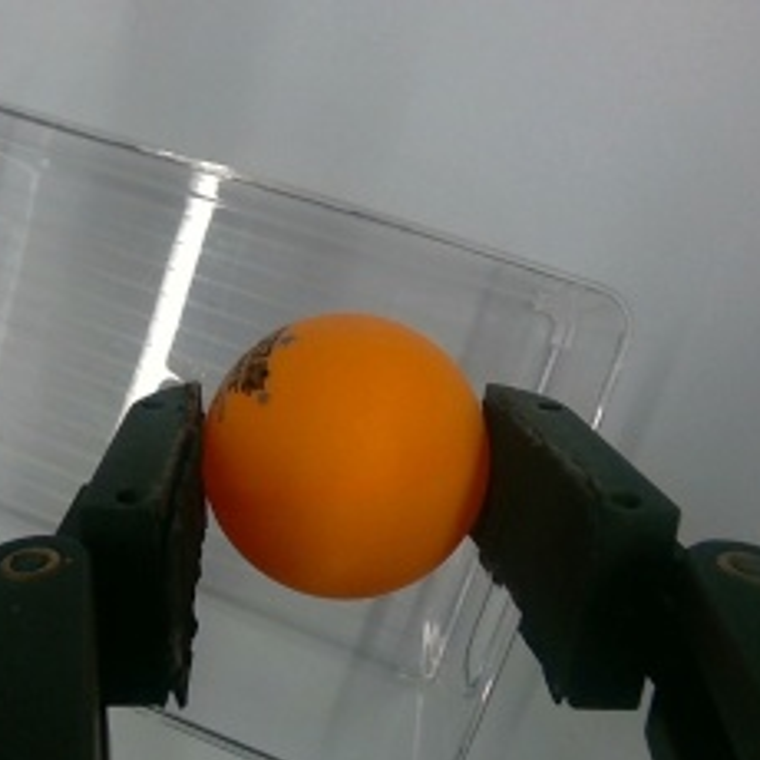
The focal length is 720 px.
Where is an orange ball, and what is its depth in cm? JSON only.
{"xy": [345, 454], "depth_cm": 7.5}
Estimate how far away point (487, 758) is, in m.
0.278
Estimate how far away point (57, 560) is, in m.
0.067
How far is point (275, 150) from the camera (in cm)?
26.9
